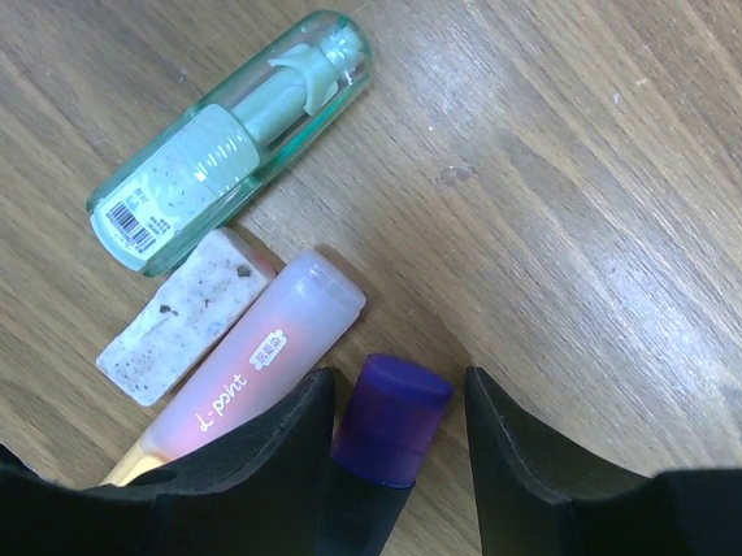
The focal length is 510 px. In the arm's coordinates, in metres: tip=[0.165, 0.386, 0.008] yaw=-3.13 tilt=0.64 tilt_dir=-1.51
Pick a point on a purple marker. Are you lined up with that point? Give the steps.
Purple marker: at (399, 399)
Spot straight below the gripper: (398, 381)
Gap right in the image ≈ 0.001 m
Gap up in the image ≈ -0.001 m
Image right, in the arm's axes = (cos(yaw), sin(yaw)) = (cos(-3.13), sin(-3.13)) = (-1.000, -0.012)
Image up, in the arm's axes = (-sin(yaw), cos(yaw)) = (0.012, -1.000)
Move = gap right · image right + gap up · image up = 0.001 · (-1.000, -0.012) + (-0.001) · (0.012, -1.000) = (-0.001, 0.001) m
Goal = tip + move = (0.165, 0.386) + (-0.001, 0.001) = (0.164, 0.387) m
Distance to move = √((-0.001)² + 0.001²) = 0.001 m
Lined up (within 0.02 m)? 0.001 < 0.02, so yes
